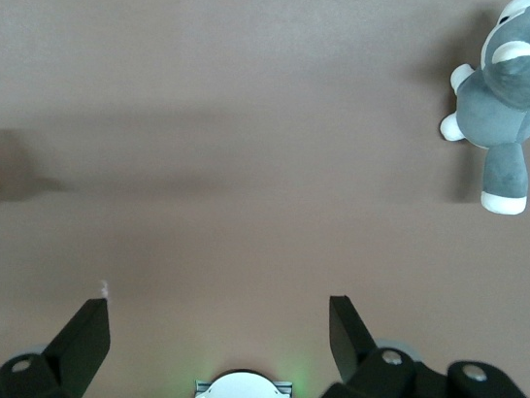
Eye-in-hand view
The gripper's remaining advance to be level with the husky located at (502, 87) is 28.2 cm.
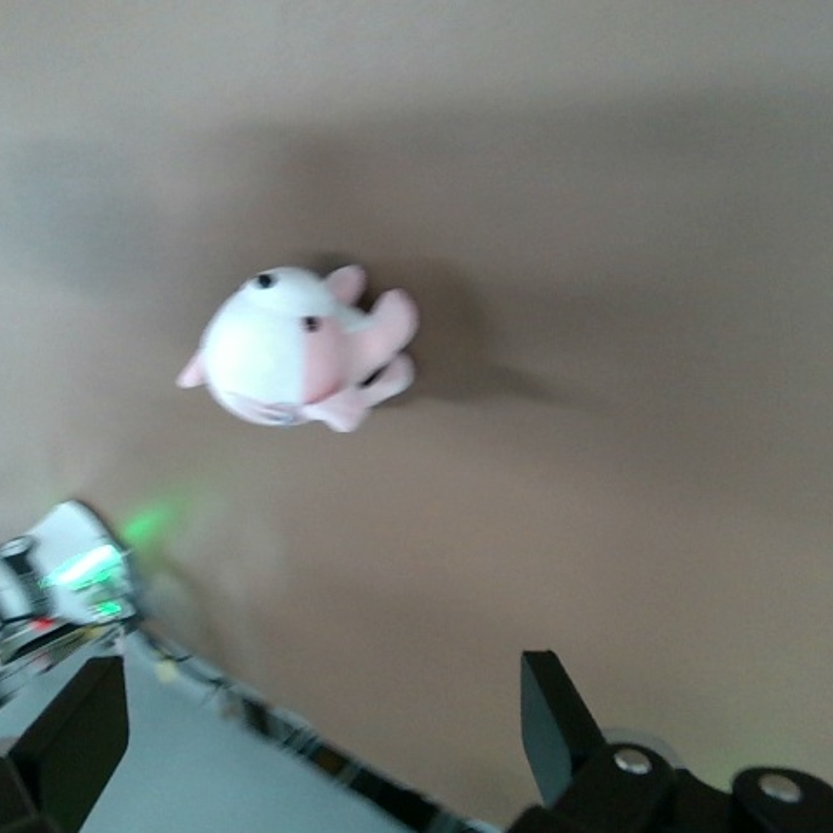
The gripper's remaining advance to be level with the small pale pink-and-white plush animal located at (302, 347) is 30.0 cm.
